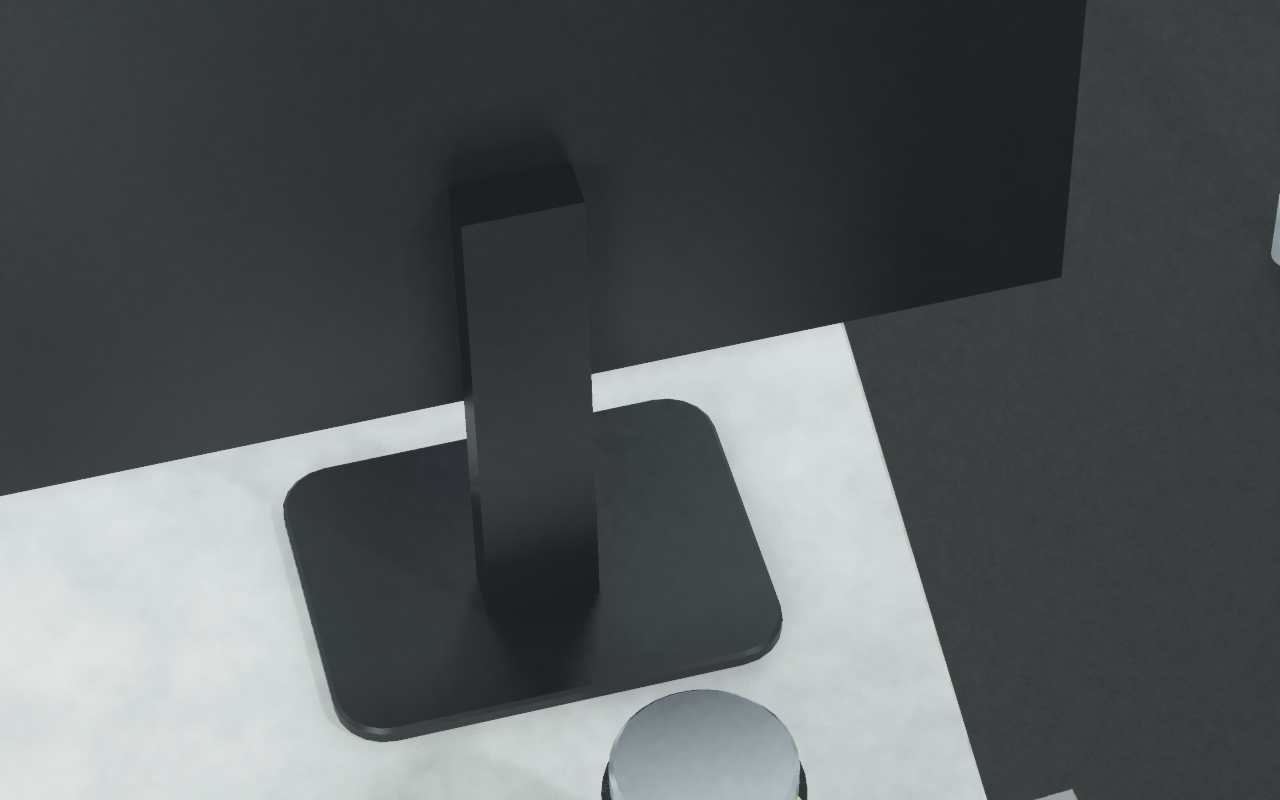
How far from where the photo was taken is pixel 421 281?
1.789m

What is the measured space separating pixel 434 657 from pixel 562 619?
6.5 centimetres

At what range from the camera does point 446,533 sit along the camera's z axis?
1968 mm

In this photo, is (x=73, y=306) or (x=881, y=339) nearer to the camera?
(x=73, y=306)

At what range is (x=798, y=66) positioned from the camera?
68.93 inches

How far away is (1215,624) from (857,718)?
0.906 meters

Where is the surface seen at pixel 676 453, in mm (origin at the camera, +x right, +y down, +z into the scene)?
(18, 27, 2000)

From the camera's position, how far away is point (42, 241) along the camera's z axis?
67.34 inches

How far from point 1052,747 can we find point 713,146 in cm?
101.1

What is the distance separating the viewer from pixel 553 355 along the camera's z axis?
71.15 inches

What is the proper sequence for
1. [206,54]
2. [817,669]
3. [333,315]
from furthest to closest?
[817,669] > [333,315] > [206,54]

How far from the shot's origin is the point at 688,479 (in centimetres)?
198.9

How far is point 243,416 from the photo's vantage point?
1.824 m

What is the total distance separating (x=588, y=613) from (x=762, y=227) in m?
0.228

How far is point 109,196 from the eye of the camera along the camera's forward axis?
5.581 feet

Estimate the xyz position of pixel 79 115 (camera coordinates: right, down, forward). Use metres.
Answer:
(-0.232, -0.118, 1.663)

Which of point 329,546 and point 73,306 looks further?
point 329,546
